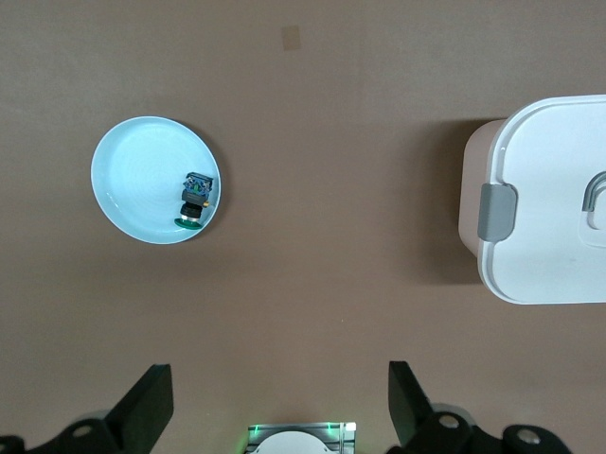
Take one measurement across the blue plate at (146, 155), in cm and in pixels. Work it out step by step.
Real span ≈ 18.3 cm
Opposite edges: (113, 222), (198, 137)
Span in the image = √((198 - 113)² + (222 - 137)²) = 120 px
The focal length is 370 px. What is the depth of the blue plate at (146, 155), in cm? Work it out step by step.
Depth = focal length · real span / span in the image = 370 · 18.3 / 120 = 56.4 cm
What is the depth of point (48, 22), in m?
0.485
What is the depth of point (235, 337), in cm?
61.9
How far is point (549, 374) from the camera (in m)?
0.644
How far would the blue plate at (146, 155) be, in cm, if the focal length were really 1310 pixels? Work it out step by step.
Depth = focal length · real span / span in the image = 1310 · 18.3 / 120 = 199.8 cm
